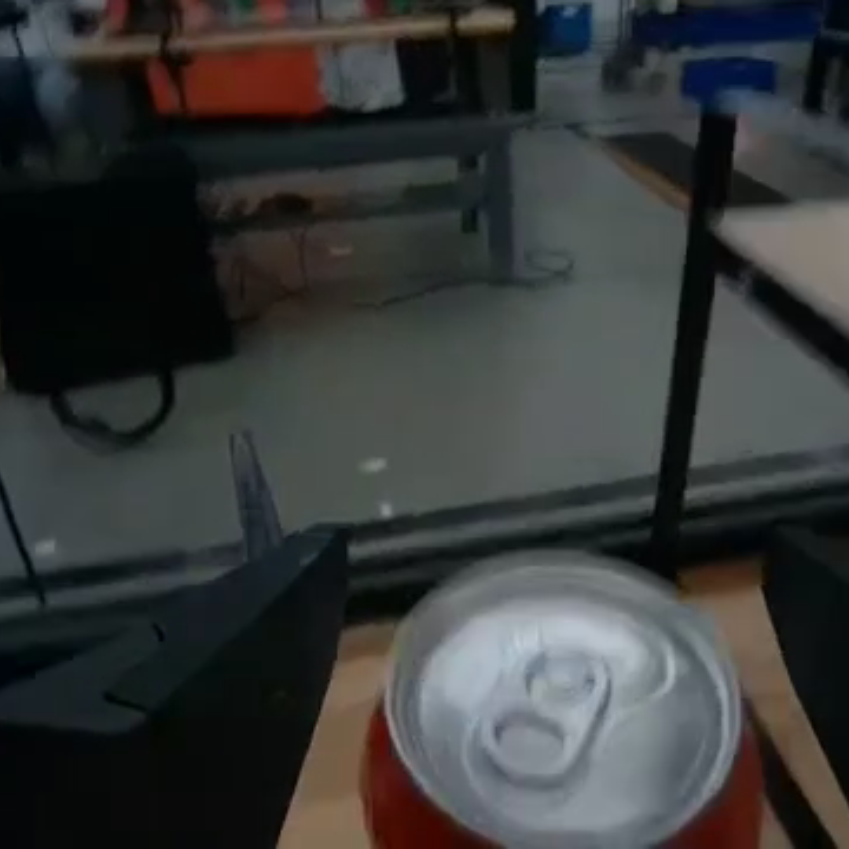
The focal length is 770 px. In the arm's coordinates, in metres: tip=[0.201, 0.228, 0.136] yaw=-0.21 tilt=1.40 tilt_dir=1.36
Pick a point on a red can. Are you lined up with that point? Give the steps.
Red can: pixel (560, 739)
Going straight down, the gripper lands at: (556, 661)
Offset right in the image ≈ 0.000 m
Offset up in the image ≈ -0.013 m
Image right, in the arm's axes = (cos(yaw), sin(yaw)) = (cos(-0.21), sin(-0.21)) = (0.978, -0.208)
Image up, in the arm's axes = (-sin(yaw), cos(yaw)) = (0.208, 0.978)
Move = offset right * image right + offset up * image up = 0.000 * (0.978, -0.208) + (-0.013) * (0.208, 0.978) = (-0.003, -0.013) m
Target = tip + move = (0.201, 0.228) + (-0.003, -0.013) = (0.198, 0.215) m
Length of the move = sqrt((-0.003)^2 + (-0.013)^2) = 0.013 m
Lined up (within 0.02 m)? 0.013 < 0.02, so yes
